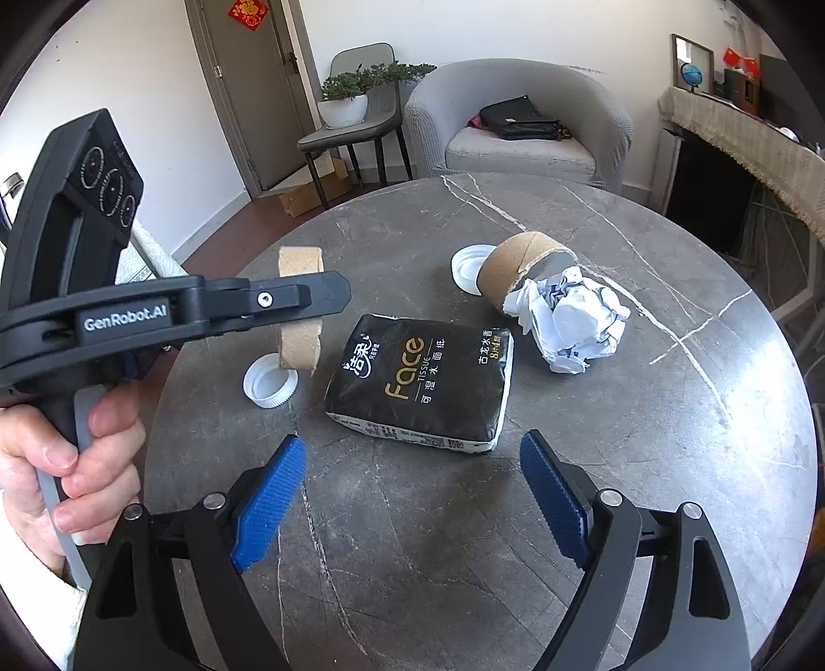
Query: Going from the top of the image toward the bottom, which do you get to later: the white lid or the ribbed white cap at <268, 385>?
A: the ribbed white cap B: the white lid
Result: A
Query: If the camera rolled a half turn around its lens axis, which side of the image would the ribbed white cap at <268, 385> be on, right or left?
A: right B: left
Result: A
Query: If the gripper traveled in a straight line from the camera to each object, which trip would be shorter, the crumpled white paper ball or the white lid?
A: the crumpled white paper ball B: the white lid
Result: A
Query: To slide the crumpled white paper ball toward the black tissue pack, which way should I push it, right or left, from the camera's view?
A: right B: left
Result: B
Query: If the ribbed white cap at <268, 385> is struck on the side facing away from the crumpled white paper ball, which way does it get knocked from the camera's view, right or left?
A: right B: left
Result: A
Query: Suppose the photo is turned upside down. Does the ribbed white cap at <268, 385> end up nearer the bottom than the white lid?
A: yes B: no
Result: B
